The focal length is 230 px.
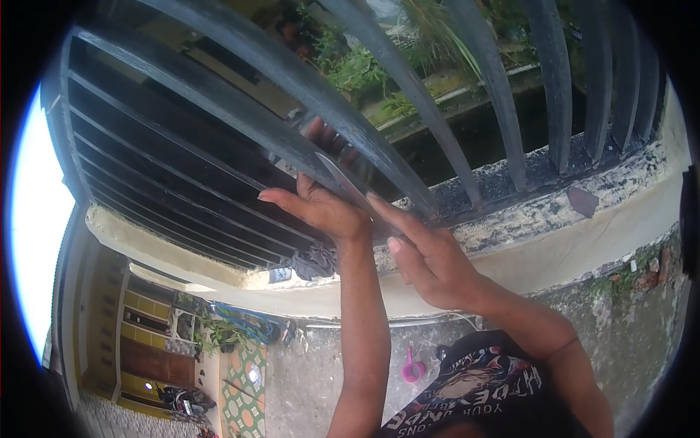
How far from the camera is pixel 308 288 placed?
1.523 ft

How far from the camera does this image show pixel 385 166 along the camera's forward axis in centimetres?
21.0

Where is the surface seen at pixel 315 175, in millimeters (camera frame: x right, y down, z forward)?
(-41, -49, 224)

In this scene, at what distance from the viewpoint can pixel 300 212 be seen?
21.2cm

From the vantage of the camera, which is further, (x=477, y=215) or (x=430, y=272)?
(x=477, y=215)

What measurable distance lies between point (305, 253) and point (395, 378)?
4.999ft

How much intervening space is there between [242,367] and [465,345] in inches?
144.64

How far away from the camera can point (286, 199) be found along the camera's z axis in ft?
0.663

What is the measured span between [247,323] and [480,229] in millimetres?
2806

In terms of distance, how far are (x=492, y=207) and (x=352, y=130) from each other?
0.214 meters

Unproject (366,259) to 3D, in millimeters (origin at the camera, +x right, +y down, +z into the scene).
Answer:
(13, 46, 274)

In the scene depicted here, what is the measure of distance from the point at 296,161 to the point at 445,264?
174 mm

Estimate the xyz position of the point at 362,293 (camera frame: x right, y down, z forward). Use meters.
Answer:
(0.008, 0.092, 0.282)

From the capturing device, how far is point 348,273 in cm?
27.1

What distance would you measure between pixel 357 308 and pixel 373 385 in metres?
0.149

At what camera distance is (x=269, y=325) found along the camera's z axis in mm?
2386

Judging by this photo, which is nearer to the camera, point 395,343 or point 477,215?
point 477,215

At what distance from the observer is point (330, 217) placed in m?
0.221

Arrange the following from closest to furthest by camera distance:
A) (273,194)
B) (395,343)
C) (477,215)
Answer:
(273,194) → (477,215) → (395,343)

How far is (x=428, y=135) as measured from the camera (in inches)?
55.26

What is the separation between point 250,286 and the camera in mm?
607

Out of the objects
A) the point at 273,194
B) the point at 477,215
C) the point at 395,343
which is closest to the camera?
the point at 273,194
